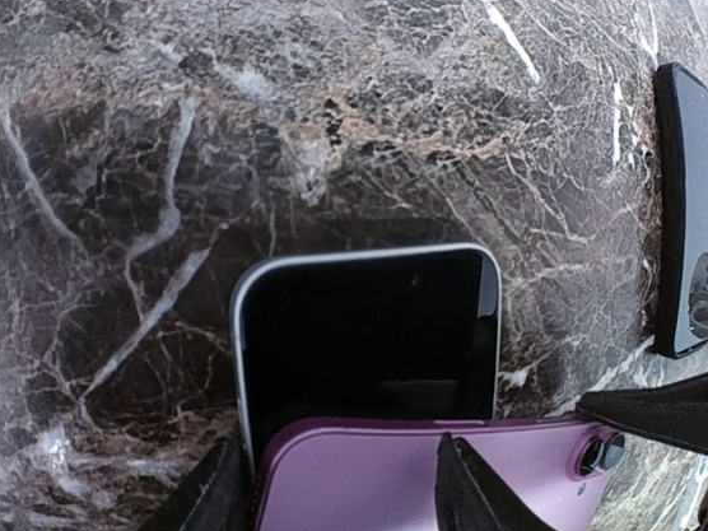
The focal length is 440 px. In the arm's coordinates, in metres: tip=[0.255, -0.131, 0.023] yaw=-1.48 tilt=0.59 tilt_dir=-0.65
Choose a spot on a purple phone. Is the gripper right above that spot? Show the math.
Purple phone: pixel (368, 478)
Going straight down, the gripper lands at: (341, 462)
Gap right in the picture ~ 0.003 m
Gap up in the picture ~ -0.001 m
Picture right, in the arm's axes = (cos(yaw), sin(yaw)) = (cos(-1.48), sin(-1.48)) = (0.091, -0.996)
Picture up, in the arm's axes = (-sin(yaw), cos(yaw)) = (0.996, 0.091)
Move = gap right * picture right + gap up * picture up = 0.003 * (0.091, -0.996) + (-0.001) * (0.996, 0.091) = (-0.001, -0.003) m
Goal = tip + move = (0.255, -0.131) + (-0.001, -0.003) = (0.254, -0.134) m
Distance to move = sqrt((-0.001)**2 + (-0.003)**2) = 0.003 m
Lined up (within 0.02 m)? 0.003 < 0.02, so yes
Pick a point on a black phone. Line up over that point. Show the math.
Black phone: pixel (368, 330)
Going straight down, the gripper lands at: (341, 462)
Gap right in the picture ~ 0.008 m
Gap up in the picture ~ 0.031 m
Picture right, in the arm's axes = (cos(yaw), sin(yaw)) = (cos(-1.48), sin(-1.48)) = (0.091, -0.996)
Picture up, in the arm's axes = (-sin(yaw), cos(yaw)) = (0.996, 0.091)
Move = gap right * picture right + gap up * picture up = 0.008 * (0.091, -0.996) + 0.031 * (0.996, 0.091) = (0.032, -0.005) m
Goal = tip + move = (0.255, -0.131) + (0.032, -0.005) = (0.287, -0.136) m
Distance to move = sqrt(0.032**2 + (-0.005)**2) = 0.032 m
Lined up before the move (within 0.02 m)? 0.032 >= 0.02, so no
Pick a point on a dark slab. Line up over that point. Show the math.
Dark slab: pixel (690, 209)
Going straight down, the gripper lands at: (341, 462)
Gap right in the picture ~ 0.187 m
Gap up in the picture ~ 0.061 m
Picture right, in the arm's axes = (cos(yaw), sin(yaw)) = (cos(-1.48), sin(-1.48)) = (0.091, -0.996)
Picture up, in the arm's axes = (-sin(yaw), cos(yaw)) = (0.996, 0.091)
Move = gap right * picture right + gap up * picture up = 0.187 * (0.091, -0.996) + 0.061 * (0.996, 0.091) = (0.078, -0.181) m
Goal = tip + move = (0.255, -0.131) + (0.078, -0.181) = (0.333, -0.312) m
Distance to move = sqrt(0.078**2 + (-0.181)**2) = 0.197 m
Lined up before the move (within 0.02 m)? 0.197 >= 0.02, so no
